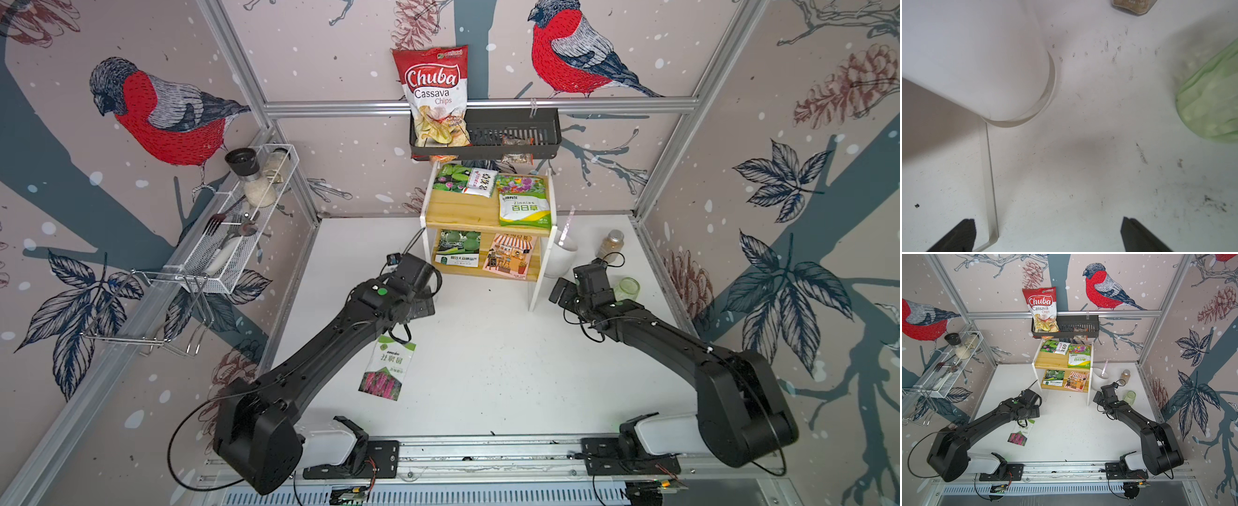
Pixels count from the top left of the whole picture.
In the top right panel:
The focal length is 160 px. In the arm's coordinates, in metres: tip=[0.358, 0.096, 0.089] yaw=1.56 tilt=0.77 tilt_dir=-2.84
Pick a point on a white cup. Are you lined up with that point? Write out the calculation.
White cup: pixel (968, 60)
Spot straight below the gripper: (1069, 207)
Gap right in the image ≈ -0.038 m
Gap up in the image ≈ 0.088 m
Image right, in the arm's axes = (cos(yaw), sin(yaw)) = (cos(1.56), sin(1.56)) = (0.011, 1.000)
Image up, in the arm's axes = (-sin(yaw), cos(yaw)) = (-1.000, 0.011)
Move = gap right × image right + gap up × image up = -0.038 × (0.011, 1.000) + 0.088 × (-1.000, 0.011) = (-0.088, -0.037) m
New position = tip + move = (0.358, 0.096) + (-0.088, -0.037) = (0.270, 0.059) m
Distance to move = √((-0.088)² + (-0.037)²) = 0.095 m
Lined up (within 0.02 m)? 0.095 ≥ 0.02, so no
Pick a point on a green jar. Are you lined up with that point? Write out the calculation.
Green jar: pixel (1221, 96)
Spot straight below the gripper: (1069, 207)
Gap right in the image ≈ 0.123 m
Gap up in the image ≈ 0.083 m
Image right, in the arm's axes = (cos(yaw), sin(yaw)) = (cos(1.56), sin(1.56)) = (0.011, 1.000)
Image up, in the arm's axes = (-sin(yaw), cos(yaw)) = (-1.000, 0.011)
Move = gap right × image right + gap up × image up = 0.123 × (0.011, 1.000) + 0.083 × (-1.000, 0.011) = (-0.082, 0.124) m
New position = tip + move = (0.358, 0.096) + (-0.082, 0.124) = (0.276, 0.220) m
Distance to move = √((-0.082)² + 0.124²) = 0.149 m
Lined up (within 0.02 m)? 0.149 ≥ 0.02, so no
